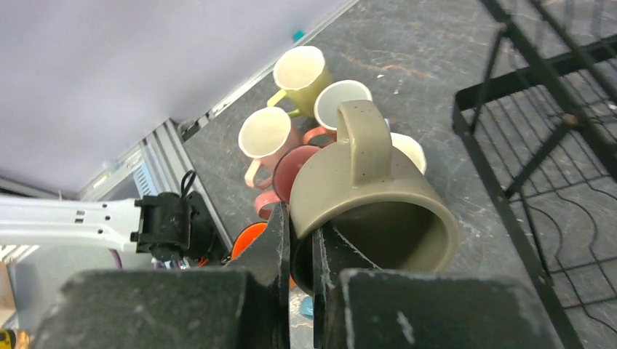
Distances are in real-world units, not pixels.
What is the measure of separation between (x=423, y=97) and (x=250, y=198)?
339mm

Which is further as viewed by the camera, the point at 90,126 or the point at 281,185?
the point at 90,126

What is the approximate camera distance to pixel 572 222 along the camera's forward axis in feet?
1.217

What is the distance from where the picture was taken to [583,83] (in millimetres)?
432

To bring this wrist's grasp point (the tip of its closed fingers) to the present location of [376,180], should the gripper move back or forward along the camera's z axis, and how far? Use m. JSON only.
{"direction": "back", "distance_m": 0.043}

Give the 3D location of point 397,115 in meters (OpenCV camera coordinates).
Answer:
(0.150, -0.099, 0.520)

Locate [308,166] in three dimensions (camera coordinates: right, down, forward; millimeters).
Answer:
(1, -4, 135)

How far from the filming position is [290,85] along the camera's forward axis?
0.491m

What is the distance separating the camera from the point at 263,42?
69.2 centimetres

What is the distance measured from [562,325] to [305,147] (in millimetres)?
337

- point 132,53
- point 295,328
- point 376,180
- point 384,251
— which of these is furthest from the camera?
point 132,53

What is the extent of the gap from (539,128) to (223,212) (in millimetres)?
506

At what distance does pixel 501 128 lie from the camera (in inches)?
17.42

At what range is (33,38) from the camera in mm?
477

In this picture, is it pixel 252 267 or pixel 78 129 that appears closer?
pixel 252 267

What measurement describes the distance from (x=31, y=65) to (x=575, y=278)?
2.664 feet

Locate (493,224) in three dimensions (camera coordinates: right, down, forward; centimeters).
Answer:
(24.7, 6.4, 41.3)

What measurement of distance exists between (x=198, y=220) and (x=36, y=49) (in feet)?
1.203

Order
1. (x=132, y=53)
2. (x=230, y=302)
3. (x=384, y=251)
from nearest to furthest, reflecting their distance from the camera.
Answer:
(x=230, y=302)
(x=384, y=251)
(x=132, y=53)

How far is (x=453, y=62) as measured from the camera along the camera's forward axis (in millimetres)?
522

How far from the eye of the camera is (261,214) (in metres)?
0.429

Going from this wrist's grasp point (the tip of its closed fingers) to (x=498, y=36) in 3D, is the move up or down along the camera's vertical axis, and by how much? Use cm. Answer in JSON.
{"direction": "up", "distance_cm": 13.3}

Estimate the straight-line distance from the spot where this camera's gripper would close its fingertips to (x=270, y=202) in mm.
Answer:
268

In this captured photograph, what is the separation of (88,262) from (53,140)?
0.248m

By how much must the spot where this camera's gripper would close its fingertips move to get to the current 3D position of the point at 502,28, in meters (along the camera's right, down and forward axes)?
(0.158, -0.134, 0.100)

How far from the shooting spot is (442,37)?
548 millimetres

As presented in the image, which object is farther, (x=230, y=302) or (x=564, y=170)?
(x=564, y=170)
